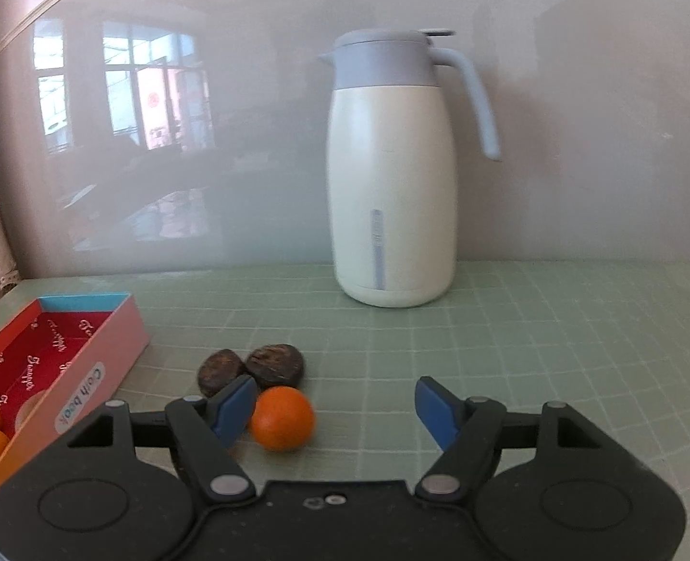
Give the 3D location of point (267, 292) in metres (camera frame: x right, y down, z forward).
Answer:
(-0.089, 0.013, 0.407)

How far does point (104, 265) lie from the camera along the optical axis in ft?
1.779

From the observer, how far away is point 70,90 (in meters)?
0.403

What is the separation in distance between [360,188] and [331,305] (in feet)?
0.411

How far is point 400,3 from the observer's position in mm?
325

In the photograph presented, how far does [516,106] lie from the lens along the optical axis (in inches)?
14.22

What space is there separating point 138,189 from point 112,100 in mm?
154

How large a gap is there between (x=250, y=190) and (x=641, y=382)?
0.490 metres

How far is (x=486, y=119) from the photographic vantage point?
27.8 cm

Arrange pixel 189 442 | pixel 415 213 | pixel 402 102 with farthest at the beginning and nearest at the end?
1. pixel 415 213
2. pixel 402 102
3. pixel 189 442

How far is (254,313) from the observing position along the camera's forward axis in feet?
1.209

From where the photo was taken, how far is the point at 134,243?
0.515 meters

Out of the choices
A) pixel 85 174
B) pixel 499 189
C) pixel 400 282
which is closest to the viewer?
pixel 400 282

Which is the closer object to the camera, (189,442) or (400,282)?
(189,442)

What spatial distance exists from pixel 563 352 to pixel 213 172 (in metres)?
0.462

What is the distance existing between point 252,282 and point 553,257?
1.320 ft

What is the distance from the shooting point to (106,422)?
0.231 feet

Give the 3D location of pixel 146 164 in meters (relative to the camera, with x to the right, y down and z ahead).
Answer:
(-0.291, -0.175, 0.454)

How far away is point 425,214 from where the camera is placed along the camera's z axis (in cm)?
31.2

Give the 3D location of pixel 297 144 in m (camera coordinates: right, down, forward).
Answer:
(-0.058, -0.169, 0.421)

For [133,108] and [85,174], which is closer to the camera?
[133,108]

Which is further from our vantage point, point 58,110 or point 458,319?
point 58,110

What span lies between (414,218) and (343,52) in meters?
0.166
